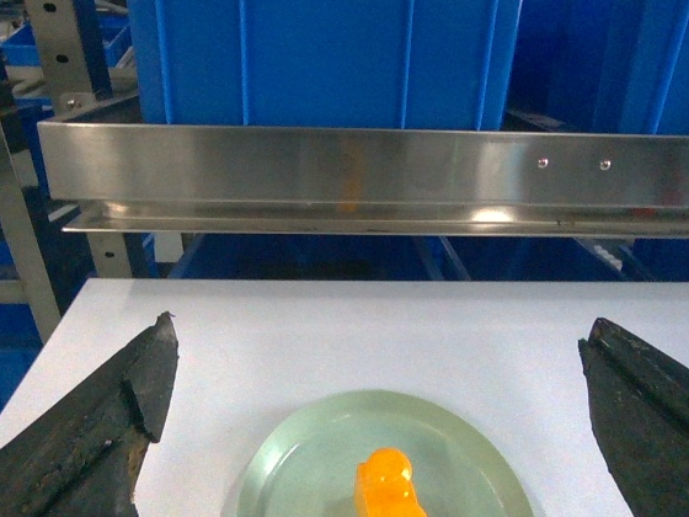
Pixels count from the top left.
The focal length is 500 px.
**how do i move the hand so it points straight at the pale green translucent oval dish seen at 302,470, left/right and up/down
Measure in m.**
0.029 to the left, 0.240 down

